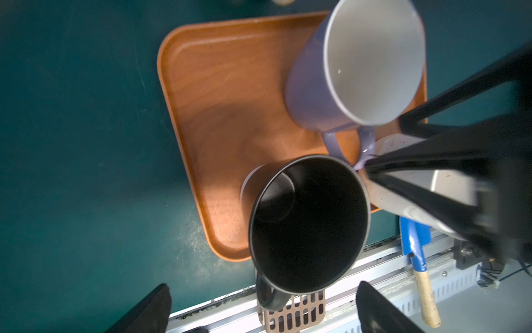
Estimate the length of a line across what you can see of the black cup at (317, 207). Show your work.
Real size ≈ 8.4 cm
Edge pixels: (274, 287), (343, 161)
Apparent size = √((343 - 274)² + (287 - 161)²) = 144 px
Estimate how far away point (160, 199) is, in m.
0.191
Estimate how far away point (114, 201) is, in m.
0.181
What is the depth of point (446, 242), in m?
0.301
